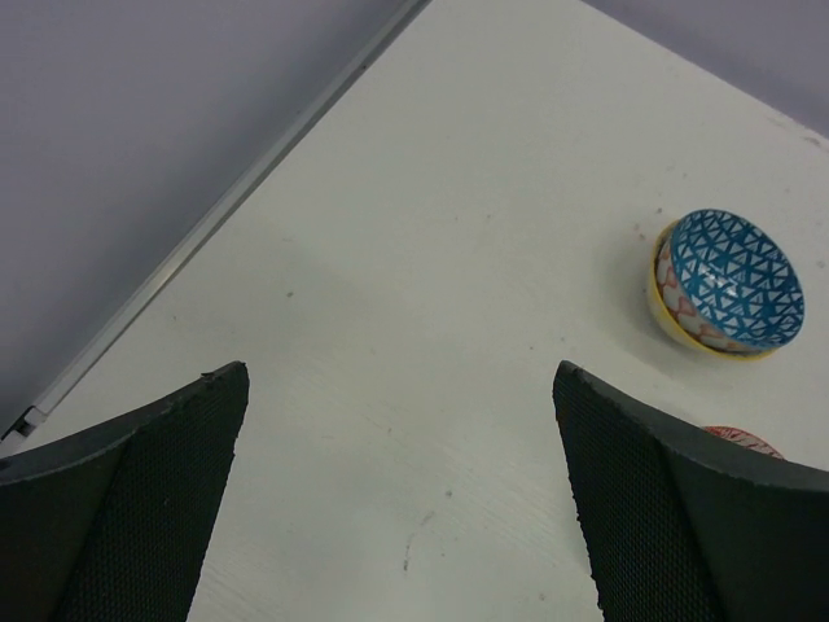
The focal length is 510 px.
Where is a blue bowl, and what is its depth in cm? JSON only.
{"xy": [738, 279], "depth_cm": 41.7}
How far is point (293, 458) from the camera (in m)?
0.355
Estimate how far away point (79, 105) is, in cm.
29.5
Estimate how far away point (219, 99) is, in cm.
39.8
